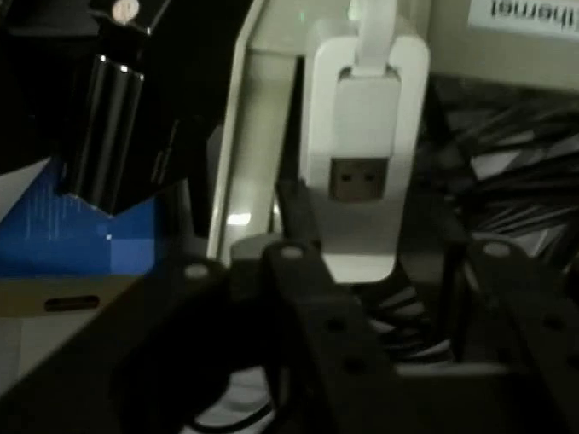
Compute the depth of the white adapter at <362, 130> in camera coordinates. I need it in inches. approx. 5.9 in
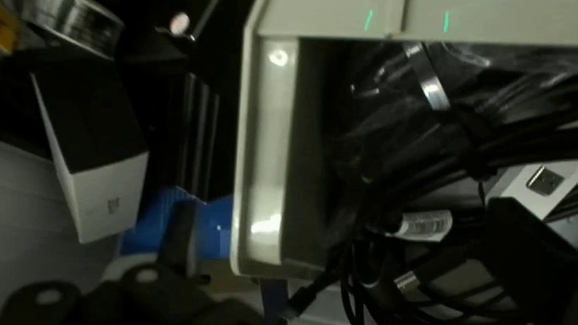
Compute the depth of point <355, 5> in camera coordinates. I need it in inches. approx. 7.4 in
